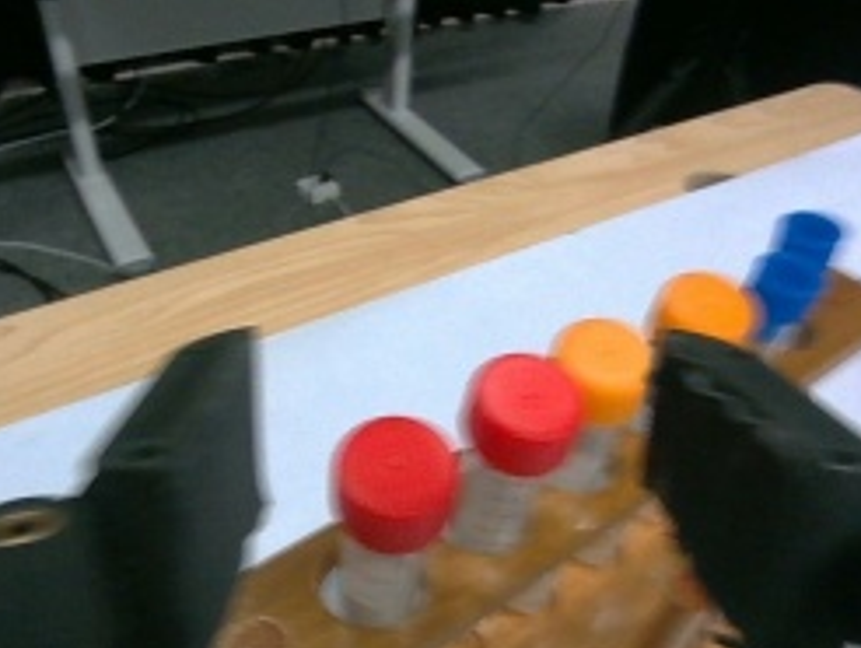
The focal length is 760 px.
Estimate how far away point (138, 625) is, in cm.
7.7
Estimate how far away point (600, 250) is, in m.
0.410
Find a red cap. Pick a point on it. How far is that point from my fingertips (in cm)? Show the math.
Where the fingertips would meet: pixel (449, 412), depth ≈ 11.4 cm
Red cap: pixel (397, 460), depth ≈ 12.4 cm
Ahead = object depth − fingertip depth = 12.4 − 11.4 = 1.0 cm
Right of the fingertips ≈ -0.8 cm
Down from the fingertips ≈ 0.9 cm
Total distance = √(ahead² + right² + down²) = √(1.0² + (-0.8)² + 0.9²) = 1.6 cm
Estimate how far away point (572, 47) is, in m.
2.352
